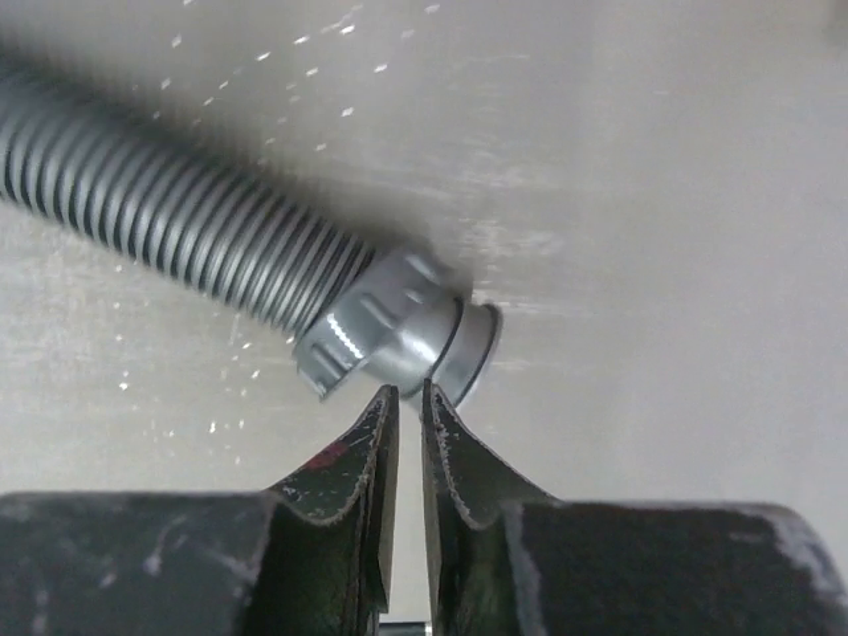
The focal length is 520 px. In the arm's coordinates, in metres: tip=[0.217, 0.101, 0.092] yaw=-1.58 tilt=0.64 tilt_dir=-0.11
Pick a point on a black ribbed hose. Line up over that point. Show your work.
Black ribbed hose: at (89, 166)
Going straight down, the gripper lands at: (402, 347)
Error right in the picture ≈ -0.104 m
Error up in the picture ≈ 0.064 m
Picture right, in the arm's axes = (cos(yaw), sin(yaw)) = (cos(-1.58), sin(-1.58)) = (-0.009, -1.000)
Picture up, in the arm's axes = (-sin(yaw), cos(yaw)) = (1.000, -0.009)
Move = error right · picture right + error up · picture up = -0.104 · (-0.009, -1.000) + 0.064 · (1.000, -0.009) = (0.065, 0.103) m
New position = tip + move = (0.217, 0.101) + (0.065, 0.103) = (0.282, 0.204) m
Distance to move = √(0.065² + 0.103²) = 0.122 m
Lined up already (within 0.02 m)? 0.122 ≥ 0.02, so no
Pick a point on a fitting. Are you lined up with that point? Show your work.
Fitting: at (399, 325)
Going straight down, the gripper lands at: (402, 347)
Error right in the picture ≈ -0.001 m
Error up in the picture ≈ 0.009 m
Picture right, in the arm's axes = (cos(yaw), sin(yaw)) = (cos(-1.58), sin(-1.58)) = (-0.009, -1.000)
Picture up, in the arm's axes = (-sin(yaw), cos(yaw)) = (1.000, -0.009)
Move = error right · picture right + error up · picture up = -0.001 · (-0.009, -1.000) + 0.009 · (1.000, -0.009) = (0.009, 0.001) m
New position = tip + move = (0.217, 0.101) + (0.009, 0.001) = (0.226, 0.102) m
Distance to move = √(0.009² + 0.001²) = 0.009 m
Lined up (within 0.02 m)? 0.009 < 0.02, so yes
